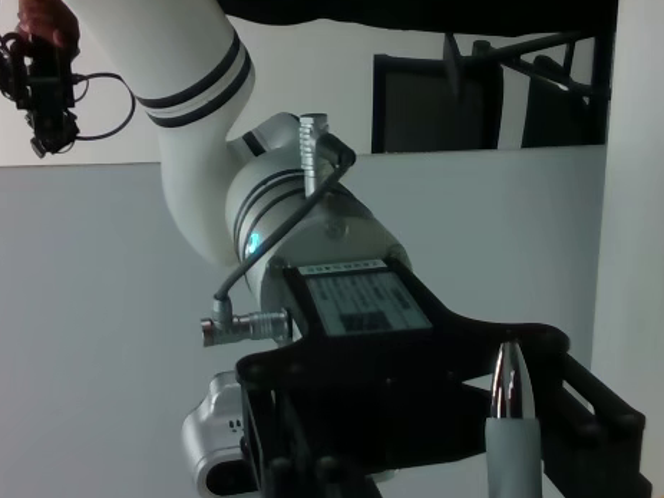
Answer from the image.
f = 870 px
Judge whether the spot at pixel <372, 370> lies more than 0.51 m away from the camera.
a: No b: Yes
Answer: a
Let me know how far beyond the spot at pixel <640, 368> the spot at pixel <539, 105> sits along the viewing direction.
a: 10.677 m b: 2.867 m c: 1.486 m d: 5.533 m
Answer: c
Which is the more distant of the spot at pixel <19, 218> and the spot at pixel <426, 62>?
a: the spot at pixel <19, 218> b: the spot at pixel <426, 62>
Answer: b
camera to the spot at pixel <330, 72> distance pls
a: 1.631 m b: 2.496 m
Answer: b
